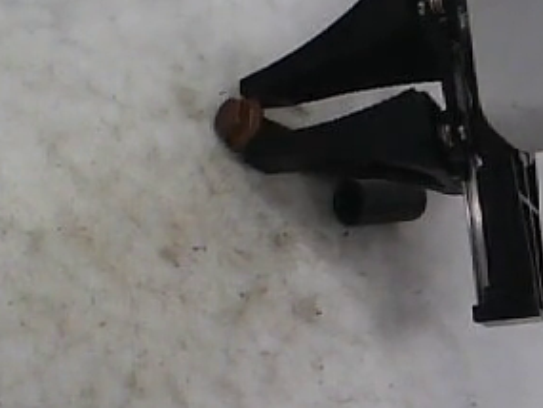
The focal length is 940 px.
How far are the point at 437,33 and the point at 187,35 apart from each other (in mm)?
96

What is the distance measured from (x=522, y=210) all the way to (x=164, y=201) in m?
0.112

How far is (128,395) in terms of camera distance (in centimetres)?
27.3

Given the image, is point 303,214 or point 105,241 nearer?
point 105,241

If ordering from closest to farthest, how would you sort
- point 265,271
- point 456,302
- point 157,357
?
point 157,357 → point 265,271 → point 456,302

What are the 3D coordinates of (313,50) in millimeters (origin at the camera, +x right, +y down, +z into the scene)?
(14, -52, 328)

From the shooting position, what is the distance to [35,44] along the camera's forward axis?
1.014 feet

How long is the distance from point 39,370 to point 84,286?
3.2cm

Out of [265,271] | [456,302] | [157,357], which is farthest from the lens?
[456,302]

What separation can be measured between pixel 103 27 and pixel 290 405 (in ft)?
0.477

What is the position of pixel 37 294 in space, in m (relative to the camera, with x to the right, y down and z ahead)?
(-0.068, 0.026, 0.269)

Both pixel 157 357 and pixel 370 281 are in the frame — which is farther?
pixel 370 281

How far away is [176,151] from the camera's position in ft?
1.068

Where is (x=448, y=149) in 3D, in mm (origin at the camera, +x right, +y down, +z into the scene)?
(54, -16, 296)

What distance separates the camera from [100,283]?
0.931ft

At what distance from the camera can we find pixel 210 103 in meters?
0.346

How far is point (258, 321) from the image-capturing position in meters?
0.315

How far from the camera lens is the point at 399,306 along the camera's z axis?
358 millimetres

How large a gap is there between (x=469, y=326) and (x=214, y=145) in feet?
0.413

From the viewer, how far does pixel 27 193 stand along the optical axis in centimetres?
28.2

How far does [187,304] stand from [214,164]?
0.189ft

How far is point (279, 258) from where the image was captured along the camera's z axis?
0.333m
